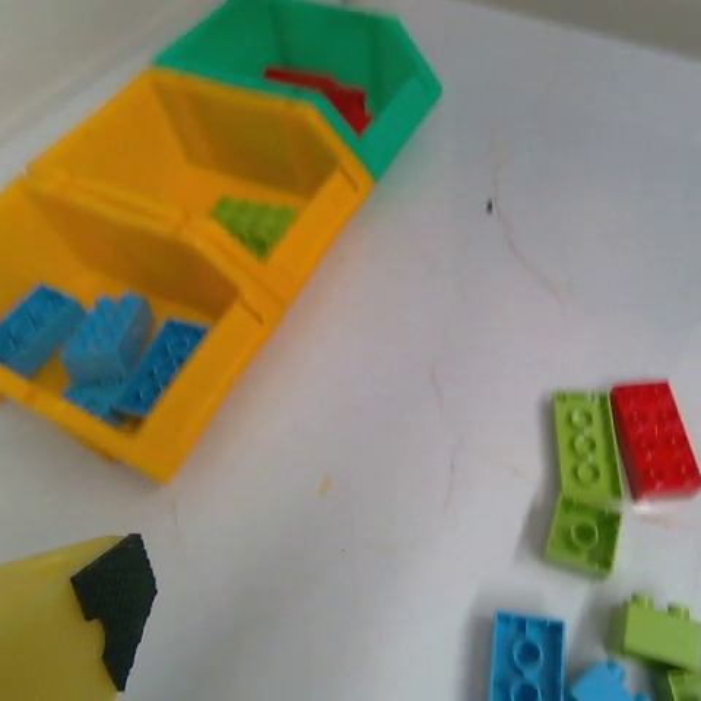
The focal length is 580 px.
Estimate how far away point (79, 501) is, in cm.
31.7
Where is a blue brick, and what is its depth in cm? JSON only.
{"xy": [175, 342], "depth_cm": 34.2}
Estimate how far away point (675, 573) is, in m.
0.287
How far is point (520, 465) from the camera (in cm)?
32.1
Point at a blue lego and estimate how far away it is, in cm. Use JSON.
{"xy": [46, 317], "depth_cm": 35.1}
